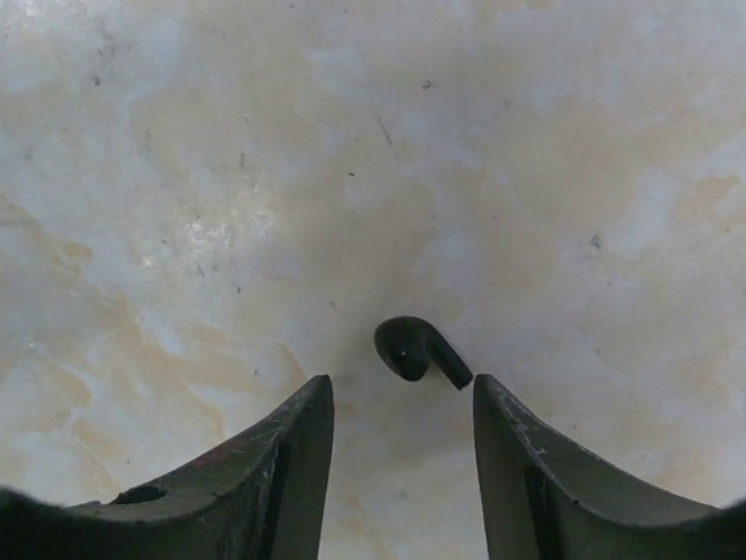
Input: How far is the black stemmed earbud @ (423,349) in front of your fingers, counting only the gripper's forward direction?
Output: 1.2 cm.
